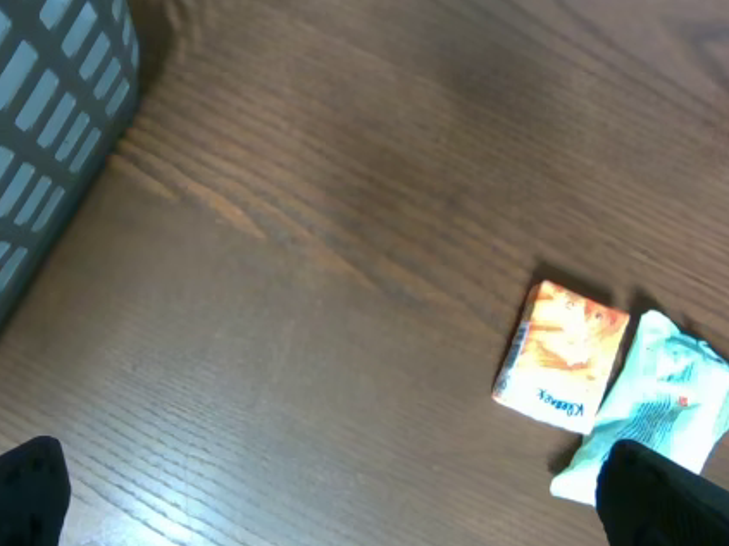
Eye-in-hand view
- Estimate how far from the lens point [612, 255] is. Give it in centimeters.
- 36.3 cm
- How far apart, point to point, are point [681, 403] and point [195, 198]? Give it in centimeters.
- 31.2 cm
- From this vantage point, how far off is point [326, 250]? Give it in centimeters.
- 34.3 cm
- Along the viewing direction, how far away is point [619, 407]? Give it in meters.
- 0.344 m
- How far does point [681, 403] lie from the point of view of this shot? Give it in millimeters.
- 335 mm
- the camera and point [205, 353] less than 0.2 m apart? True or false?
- False
